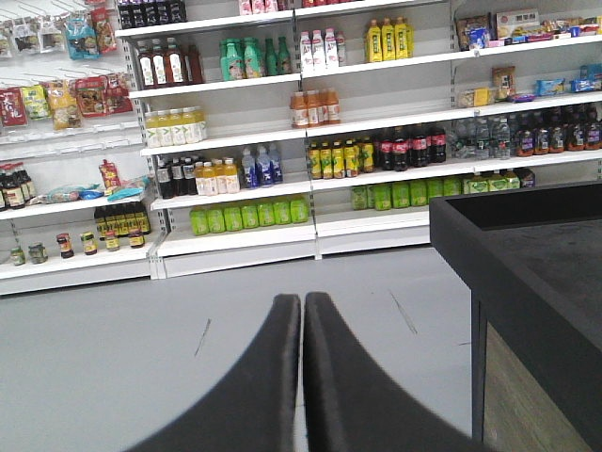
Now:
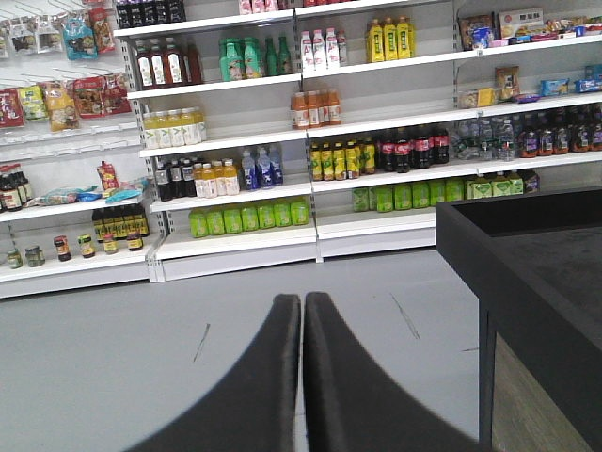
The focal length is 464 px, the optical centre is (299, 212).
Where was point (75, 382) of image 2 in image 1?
[79, 376]
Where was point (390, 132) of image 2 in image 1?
[388, 131]
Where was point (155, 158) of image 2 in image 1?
[157, 157]
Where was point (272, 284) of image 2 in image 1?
[272, 281]
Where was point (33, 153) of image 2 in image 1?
[36, 152]
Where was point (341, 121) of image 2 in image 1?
[340, 120]
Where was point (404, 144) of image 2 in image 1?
[402, 143]
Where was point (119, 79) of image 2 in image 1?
[121, 79]
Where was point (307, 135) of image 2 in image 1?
[306, 134]
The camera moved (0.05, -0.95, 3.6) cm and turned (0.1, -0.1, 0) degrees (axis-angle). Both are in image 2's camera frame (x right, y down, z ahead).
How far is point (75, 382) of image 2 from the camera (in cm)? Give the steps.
Match in image 1: (79, 376)
Lens distortion: small
Without the rotation = (79, 376) rotated by (-0.1, 0.1, 0) degrees = (80, 377)
Parallax in x = 80 - 75 = 5 px, too small to triangulate
Depth by eye: about 173.9 cm
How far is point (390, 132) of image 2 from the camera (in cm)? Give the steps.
Match in image 1: (388, 131)
Lens distortion: small
Without the rotation = (388, 131) rotated by (-0.1, 0.1, 0) degrees = (389, 132)
Parallax in x = 389 - 390 = -1 px, too small to triangulate
Depth by eye: about 263.4 cm
